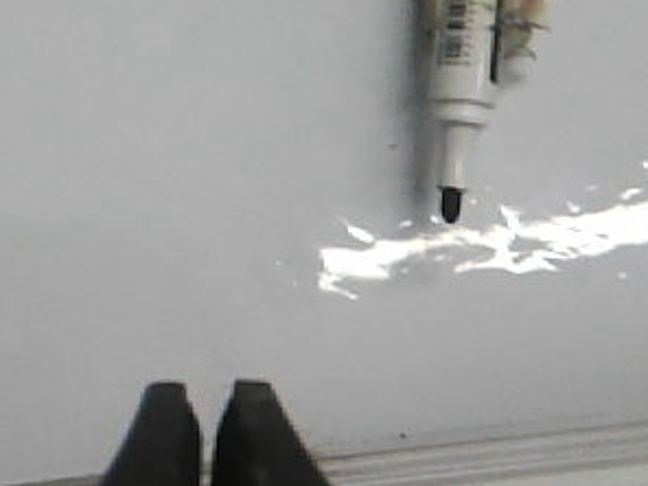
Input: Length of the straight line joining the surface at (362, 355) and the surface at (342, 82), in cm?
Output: About 6.5 centimetres
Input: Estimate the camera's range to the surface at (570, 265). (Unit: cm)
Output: About 26.1 centimetres
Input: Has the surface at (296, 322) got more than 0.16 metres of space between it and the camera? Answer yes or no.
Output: Yes
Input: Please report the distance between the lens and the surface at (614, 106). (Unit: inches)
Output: About 10.4 inches
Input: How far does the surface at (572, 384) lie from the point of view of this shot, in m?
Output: About 0.262 metres
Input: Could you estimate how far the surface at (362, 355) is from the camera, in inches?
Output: About 10.1 inches
